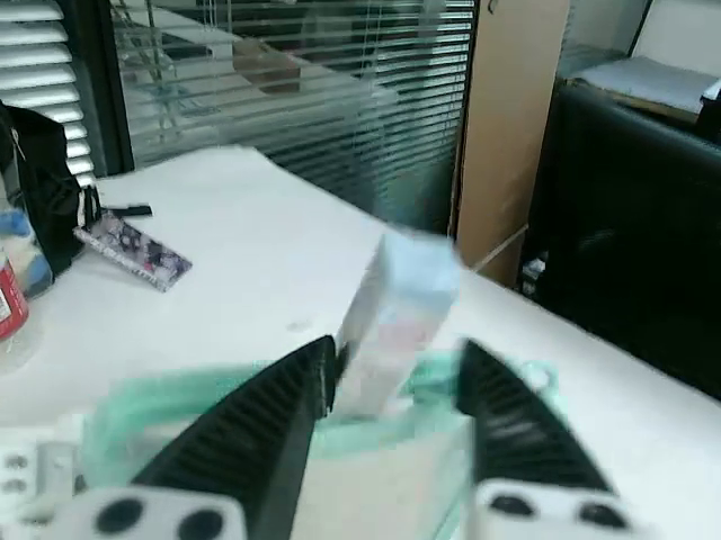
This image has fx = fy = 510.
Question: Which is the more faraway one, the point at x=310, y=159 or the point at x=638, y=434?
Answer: point at x=310, y=159

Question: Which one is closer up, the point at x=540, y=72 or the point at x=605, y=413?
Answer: point at x=605, y=413

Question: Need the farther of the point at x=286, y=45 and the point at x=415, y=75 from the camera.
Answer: point at x=415, y=75

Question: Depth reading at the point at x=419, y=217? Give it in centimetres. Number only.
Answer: 143.6

